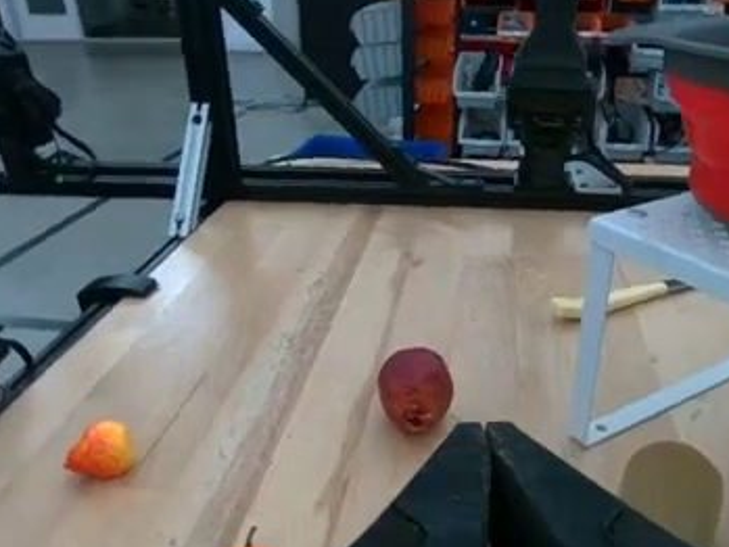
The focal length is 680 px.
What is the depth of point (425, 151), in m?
2.570
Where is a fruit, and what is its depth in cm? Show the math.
Position in the image: (416, 391)
Opposite edges: (402, 349), (429, 428)
Apparent size = √((429 - 402)² + (428 - 349)²) = 83 px
Physical size ≈ 4.9 cm
Distance from the camera = focal length × physical size / apparent size = 680 × 4.9 / 83 = 40.1 cm
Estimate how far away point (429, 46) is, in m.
2.577
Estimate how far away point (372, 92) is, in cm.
274.4
